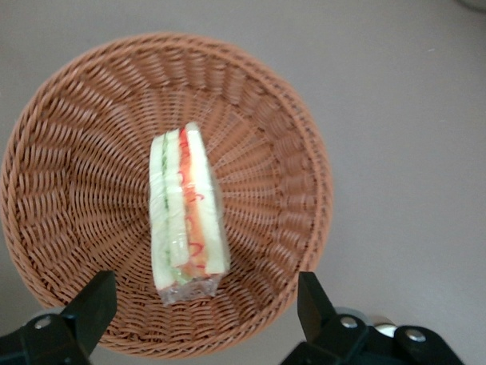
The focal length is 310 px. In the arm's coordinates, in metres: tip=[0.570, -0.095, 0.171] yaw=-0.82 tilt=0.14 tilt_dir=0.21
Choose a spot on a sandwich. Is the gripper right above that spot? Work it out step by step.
Sandwich: pixel (186, 209)
Where the gripper would land: (209, 250)
Error right in the picture ≈ -0.016 m
Error up in the picture ≈ 0.026 m
Picture right, in the arm's axes = (cos(yaw), sin(yaw)) = (cos(-0.82), sin(-0.82)) = (0.682, -0.731)
Picture up, in the arm's axes = (-sin(yaw), cos(yaw)) = (0.731, 0.682)
Move = error right × picture right + error up × picture up = -0.016 × (0.682, -0.731) + 0.026 × (0.731, 0.682) = (0.008, 0.029) m
Goal = tip + move = (0.570, -0.095) + (0.008, 0.029) = (0.578, -0.066) m
Distance to move = √(0.008² + 0.029²) = 0.030 m
Lined up (within 0.02 m)? 0.030 ≥ 0.02, so no
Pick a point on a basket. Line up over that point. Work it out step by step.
Basket: pixel (295, 141)
Where the gripper would land: (209, 250)
Error right in the picture ≈ 0.081 m
Error up in the picture ≈ 0.080 m
Picture right, in the arm's axes = (cos(yaw), sin(yaw)) = (cos(-0.82), sin(-0.82)) = (0.682, -0.731)
Picture up, in the arm's axes = (-sin(yaw), cos(yaw)) = (0.731, 0.682)
Move = error right × picture right + error up × picture up = 0.081 × (0.682, -0.731) + 0.080 × (0.731, 0.682) = (0.114, -0.005) m
Goal = tip + move = (0.570, -0.095) + (0.114, -0.005) = (0.684, -0.100) m
Distance to move = √(0.114² + (-0.005)²) = 0.114 m
Lined up before the move (within 0.02 m)? 0.114 ≥ 0.02, so no
